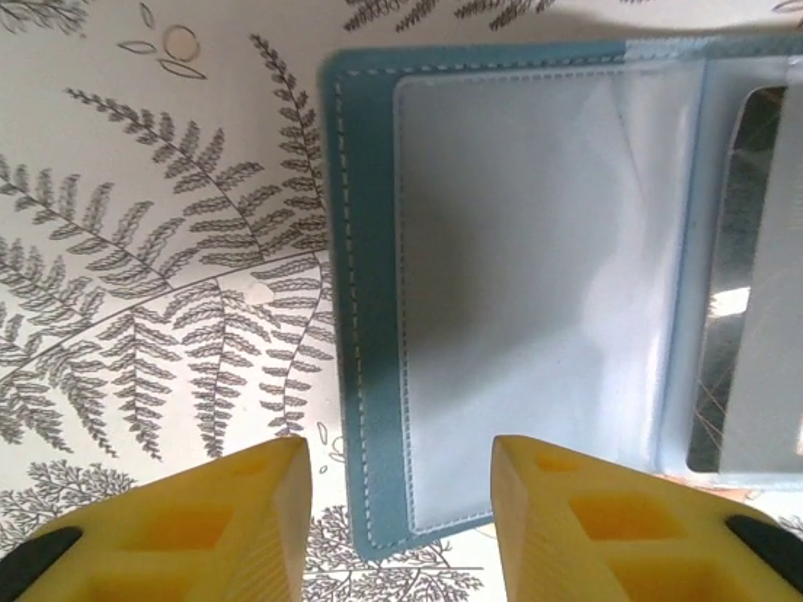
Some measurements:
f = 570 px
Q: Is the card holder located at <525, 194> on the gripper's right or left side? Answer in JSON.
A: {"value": "right"}
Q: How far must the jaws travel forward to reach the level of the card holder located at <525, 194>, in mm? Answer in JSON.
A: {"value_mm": 30}
